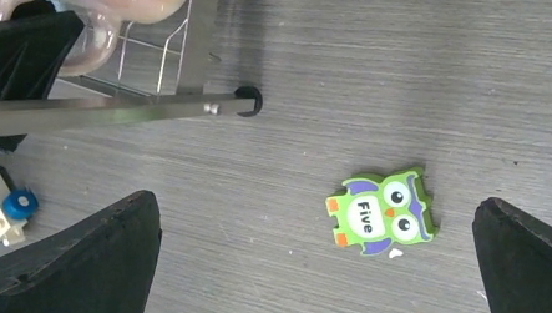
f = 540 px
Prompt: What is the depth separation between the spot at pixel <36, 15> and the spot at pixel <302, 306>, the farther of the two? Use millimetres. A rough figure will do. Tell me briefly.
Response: by 117mm

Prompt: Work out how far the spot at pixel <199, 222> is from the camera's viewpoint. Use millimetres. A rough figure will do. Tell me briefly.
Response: Roughly 457mm from the viewpoint.

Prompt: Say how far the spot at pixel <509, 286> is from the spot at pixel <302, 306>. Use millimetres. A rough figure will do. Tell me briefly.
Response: The distance is about 317mm.

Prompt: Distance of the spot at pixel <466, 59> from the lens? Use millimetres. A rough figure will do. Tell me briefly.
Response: That's 338mm.

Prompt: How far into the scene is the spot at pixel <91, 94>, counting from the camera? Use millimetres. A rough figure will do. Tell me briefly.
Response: Maybe 490mm.

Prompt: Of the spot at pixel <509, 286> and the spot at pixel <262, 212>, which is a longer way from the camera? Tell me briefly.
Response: My answer is the spot at pixel <262, 212>.

